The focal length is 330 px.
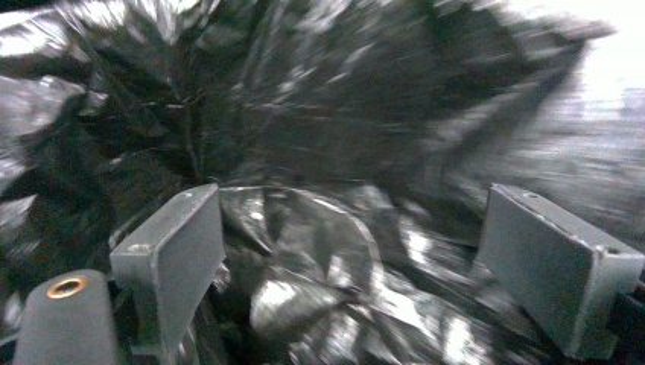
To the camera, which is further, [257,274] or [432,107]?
[257,274]

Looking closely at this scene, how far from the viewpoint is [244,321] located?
142mm

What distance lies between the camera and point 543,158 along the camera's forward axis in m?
0.107

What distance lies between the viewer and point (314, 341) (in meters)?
0.146

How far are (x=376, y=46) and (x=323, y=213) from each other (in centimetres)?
7.5

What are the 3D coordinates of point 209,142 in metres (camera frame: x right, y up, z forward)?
(-0.043, 0.015, 0.125)

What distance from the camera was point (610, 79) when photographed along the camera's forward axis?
98mm

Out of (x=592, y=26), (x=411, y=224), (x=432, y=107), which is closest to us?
(x=592, y=26)

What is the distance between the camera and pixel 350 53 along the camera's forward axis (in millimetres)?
112

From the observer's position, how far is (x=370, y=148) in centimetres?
13.5

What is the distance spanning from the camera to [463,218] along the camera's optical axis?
0.129m

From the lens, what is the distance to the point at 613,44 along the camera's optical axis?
0.311 ft

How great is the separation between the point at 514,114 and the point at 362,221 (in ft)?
0.250

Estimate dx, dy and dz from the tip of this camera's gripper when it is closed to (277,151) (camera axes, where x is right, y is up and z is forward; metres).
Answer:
(-0.027, 0.019, 0.020)

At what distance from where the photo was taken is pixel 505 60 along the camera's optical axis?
10.6 cm

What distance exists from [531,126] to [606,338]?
0.067 meters

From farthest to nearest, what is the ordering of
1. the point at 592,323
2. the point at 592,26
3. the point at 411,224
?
the point at 411,224, the point at 592,26, the point at 592,323

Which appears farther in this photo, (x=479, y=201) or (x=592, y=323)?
(x=479, y=201)

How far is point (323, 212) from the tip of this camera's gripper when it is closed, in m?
0.041

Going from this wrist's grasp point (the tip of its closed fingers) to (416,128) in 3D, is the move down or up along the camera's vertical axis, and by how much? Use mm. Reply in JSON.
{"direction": "up", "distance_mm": 27}

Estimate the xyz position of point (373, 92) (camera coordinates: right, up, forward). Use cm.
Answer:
(1.9, 3.3, 12.0)

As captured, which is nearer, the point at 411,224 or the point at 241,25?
the point at 241,25

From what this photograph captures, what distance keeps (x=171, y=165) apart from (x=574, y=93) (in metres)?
0.139

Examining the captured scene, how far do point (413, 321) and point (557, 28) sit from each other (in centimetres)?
12.5

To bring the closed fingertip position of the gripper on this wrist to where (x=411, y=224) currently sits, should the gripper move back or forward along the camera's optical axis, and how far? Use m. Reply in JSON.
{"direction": "forward", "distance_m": 0.033}

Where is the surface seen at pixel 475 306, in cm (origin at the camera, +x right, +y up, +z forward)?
(6.6, -5.3, 14.1)

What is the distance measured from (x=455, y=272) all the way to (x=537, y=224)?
0.075 meters
